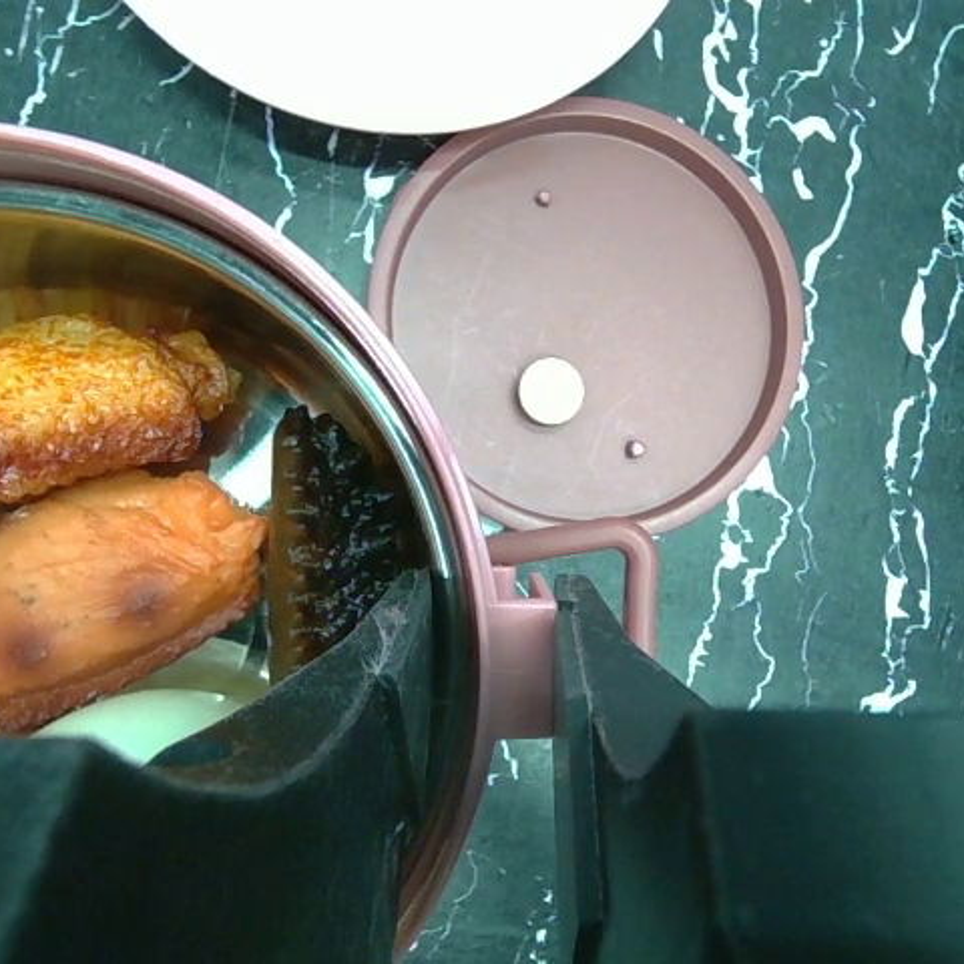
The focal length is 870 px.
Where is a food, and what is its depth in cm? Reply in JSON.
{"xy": [109, 573], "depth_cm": 15.5}
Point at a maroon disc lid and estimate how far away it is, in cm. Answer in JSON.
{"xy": [589, 306], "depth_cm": 29.3}
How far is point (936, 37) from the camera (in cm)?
31.4
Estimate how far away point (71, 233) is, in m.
0.132
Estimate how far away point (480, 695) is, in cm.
12.3
